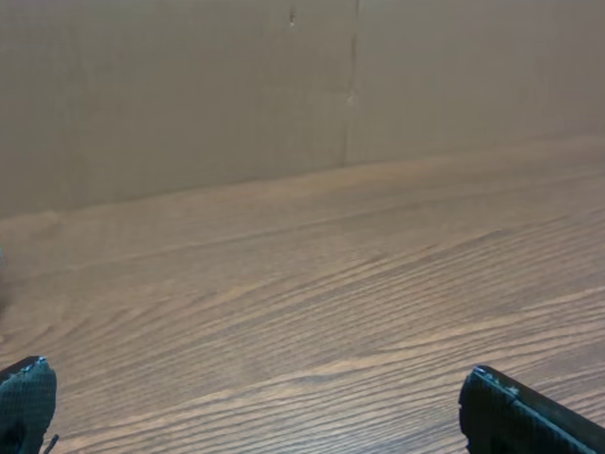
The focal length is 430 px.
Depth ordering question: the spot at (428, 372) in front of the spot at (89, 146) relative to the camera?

Yes.

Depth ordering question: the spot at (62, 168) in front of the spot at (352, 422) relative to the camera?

No.

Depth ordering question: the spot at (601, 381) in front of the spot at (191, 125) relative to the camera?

Yes.

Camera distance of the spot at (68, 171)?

53.3 cm.

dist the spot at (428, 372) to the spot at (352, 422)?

7.7 cm.

